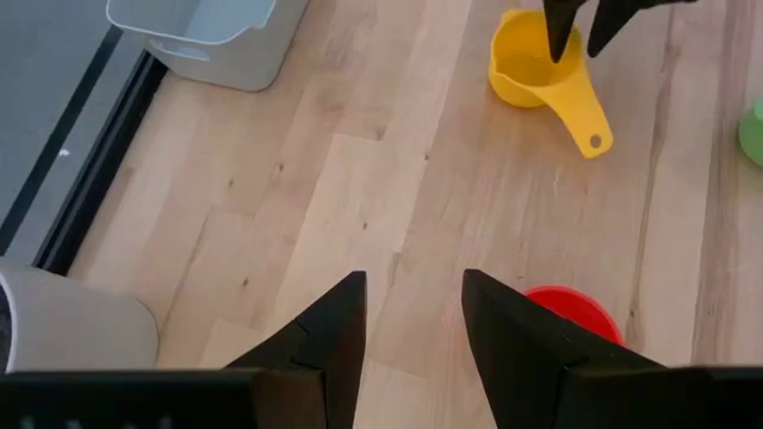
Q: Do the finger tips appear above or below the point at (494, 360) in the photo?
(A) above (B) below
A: A
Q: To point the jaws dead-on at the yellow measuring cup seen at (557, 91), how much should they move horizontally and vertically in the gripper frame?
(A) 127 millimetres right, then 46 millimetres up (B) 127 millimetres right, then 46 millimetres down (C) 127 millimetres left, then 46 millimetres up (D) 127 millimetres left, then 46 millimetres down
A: A
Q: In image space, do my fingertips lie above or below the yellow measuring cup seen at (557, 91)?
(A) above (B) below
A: B
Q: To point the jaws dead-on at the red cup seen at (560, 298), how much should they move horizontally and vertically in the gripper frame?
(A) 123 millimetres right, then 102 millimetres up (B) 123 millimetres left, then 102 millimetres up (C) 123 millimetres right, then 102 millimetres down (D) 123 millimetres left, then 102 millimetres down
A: C
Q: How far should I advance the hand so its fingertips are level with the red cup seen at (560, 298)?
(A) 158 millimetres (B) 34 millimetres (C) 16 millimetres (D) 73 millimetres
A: A
